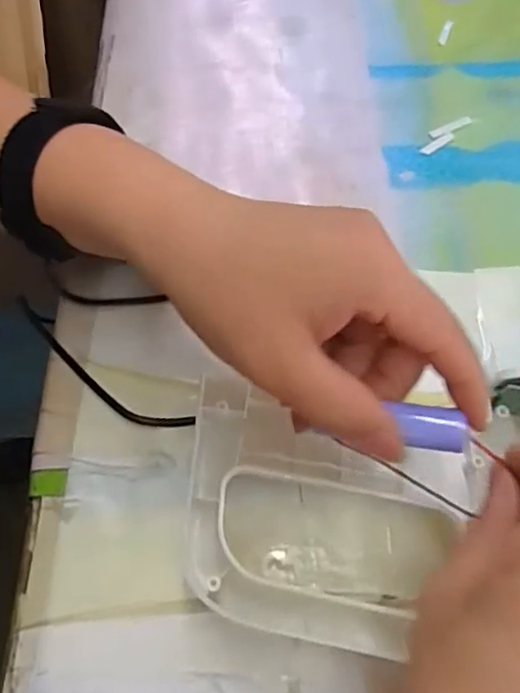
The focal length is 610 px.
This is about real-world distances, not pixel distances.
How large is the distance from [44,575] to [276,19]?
1.153ft

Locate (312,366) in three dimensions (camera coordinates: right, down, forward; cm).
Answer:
(1.6, 0.3, 19.9)

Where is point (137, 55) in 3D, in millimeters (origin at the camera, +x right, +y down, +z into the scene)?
(-83, -199, 375)

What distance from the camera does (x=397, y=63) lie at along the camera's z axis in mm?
375

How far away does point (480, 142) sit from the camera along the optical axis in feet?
1.153

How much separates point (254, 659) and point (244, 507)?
0.051 m

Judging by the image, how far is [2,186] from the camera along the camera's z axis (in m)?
0.242

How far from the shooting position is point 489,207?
334 millimetres

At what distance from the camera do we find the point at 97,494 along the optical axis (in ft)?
0.938

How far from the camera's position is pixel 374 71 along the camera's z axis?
1.218 ft

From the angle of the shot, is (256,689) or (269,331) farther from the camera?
(256,689)

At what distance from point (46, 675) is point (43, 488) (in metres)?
0.066

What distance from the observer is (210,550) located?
0.276 metres

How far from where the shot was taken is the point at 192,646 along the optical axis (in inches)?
10.68

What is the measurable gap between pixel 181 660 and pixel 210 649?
0.011 metres

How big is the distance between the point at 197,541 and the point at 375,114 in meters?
0.256

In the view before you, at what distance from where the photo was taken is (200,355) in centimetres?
30.3

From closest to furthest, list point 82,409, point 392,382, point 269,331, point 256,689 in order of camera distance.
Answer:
point 269,331 → point 392,382 → point 256,689 → point 82,409

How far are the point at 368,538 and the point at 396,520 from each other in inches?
0.55

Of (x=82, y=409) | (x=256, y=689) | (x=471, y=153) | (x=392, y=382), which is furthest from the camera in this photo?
(x=471, y=153)

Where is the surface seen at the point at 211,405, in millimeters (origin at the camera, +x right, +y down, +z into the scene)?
(-21, 21, 273)

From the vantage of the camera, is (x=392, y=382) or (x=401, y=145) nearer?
(x=392, y=382)

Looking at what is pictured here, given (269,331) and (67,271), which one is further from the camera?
(67,271)
